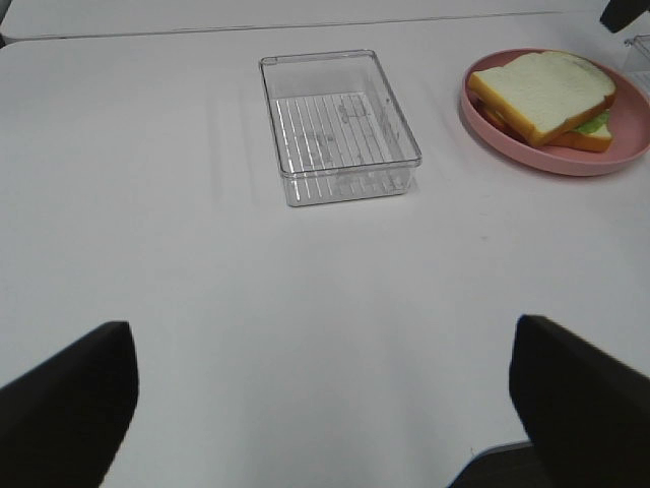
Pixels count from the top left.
[request] Which is farther away in this picture, the surface at (x=569, y=177) or the surface at (x=536, y=425)?
[reply] surface at (x=569, y=177)
[request] How far are the surface at (x=514, y=52) and the surface at (x=569, y=177) from each other? Give it in centimeters. Just the number.
[reply] 19.1
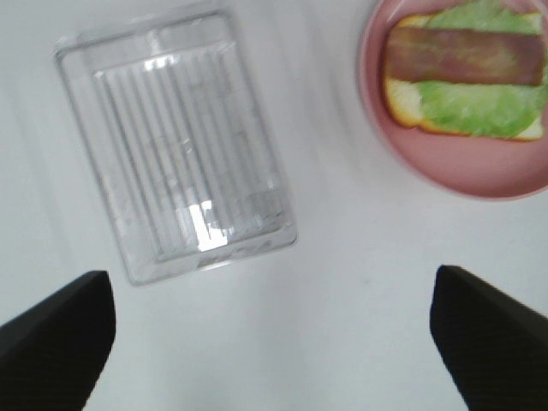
[request] Which is farther away in this picture, the surface at (x=35, y=240) or the surface at (x=448, y=307)?
[reply] surface at (x=35, y=240)
[request] How far are the surface at (x=448, y=307) and the surface at (x=273, y=398) from each other? Give it in centimeters. Just the number.
[reply] 30.5
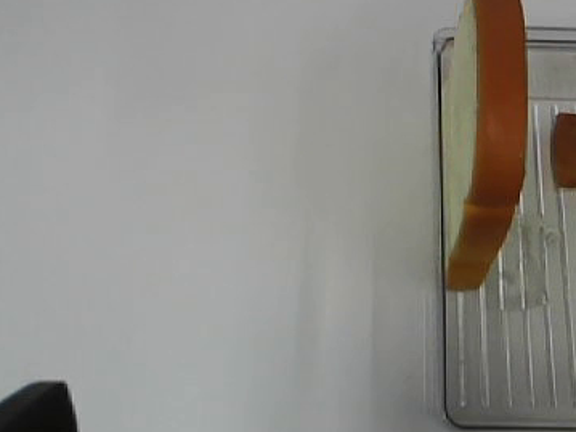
[request] Which is farther away in this picture, the surface at (x=493, y=108) or the surface at (x=530, y=386)?
[reply] surface at (x=530, y=386)
[request] How far are the surface at (x=530, y=386) and the surface at (x=166, y=198) from each other? Give it in centimeters. Just the number.
[reply] 20.7
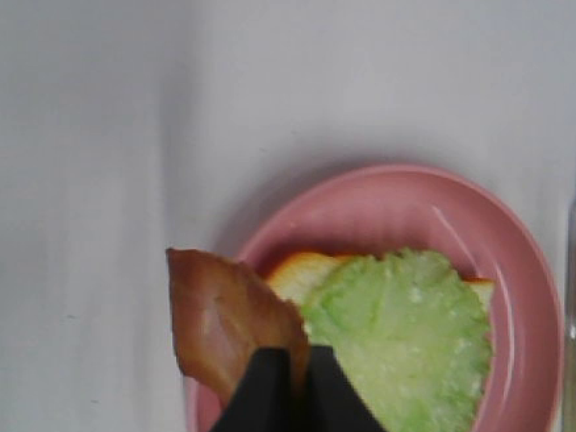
[request] Which is farther away in this picture, the surface at (x=393, y=81) or the surface at (x=292, y=204)?
[reply] surface at (x=393, y=81)
[request] How far are the surface at (x=534, y=303) and the surface at (x=292, y=204) from each other? Give it in centimeters. Just the number.
[reply] 15.6
